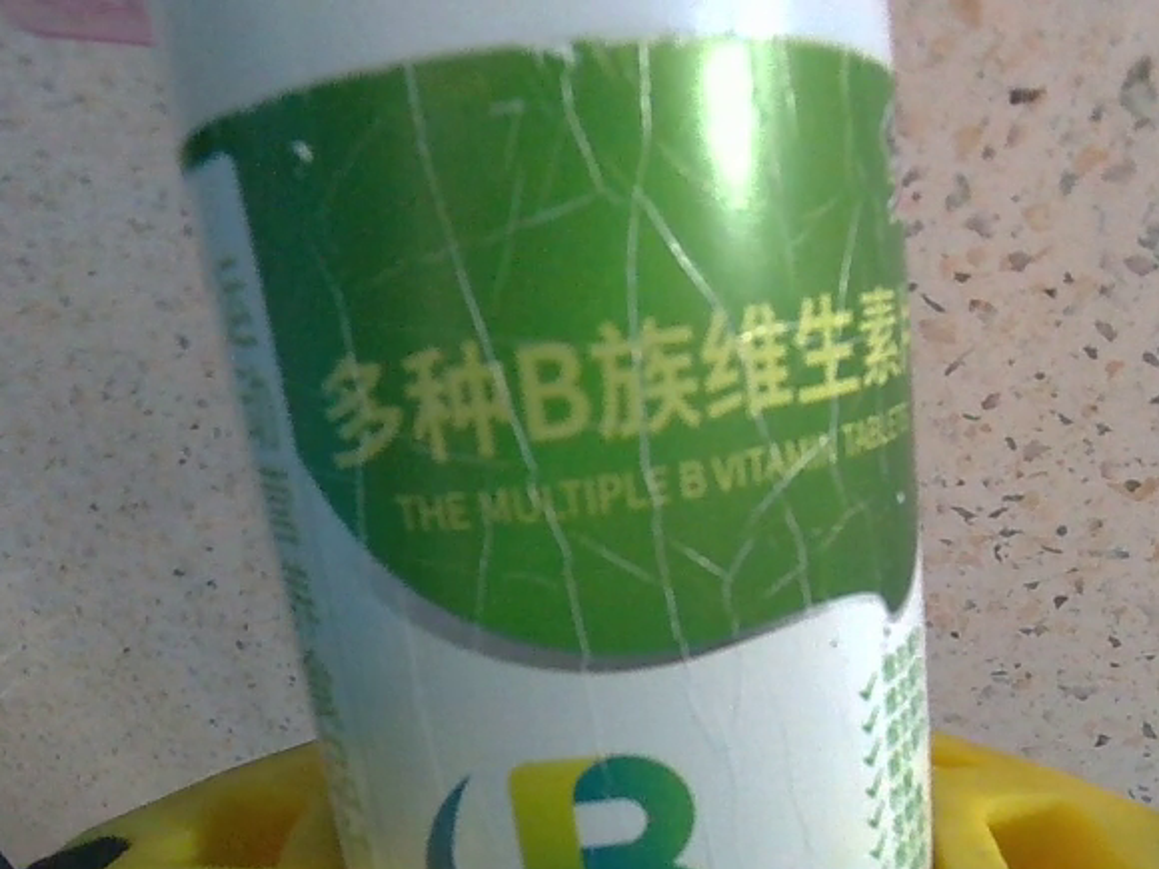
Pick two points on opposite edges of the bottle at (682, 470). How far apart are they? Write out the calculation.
Real size ≈ 4.1 cm
Edge pixels: (264, 491), (912, 460)
Apparent size = sqrt((912 - 264)^2 + (491 - 460)^2) = 649 px
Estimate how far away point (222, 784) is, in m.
0.073
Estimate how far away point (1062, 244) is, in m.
0.100
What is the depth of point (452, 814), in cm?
4.7
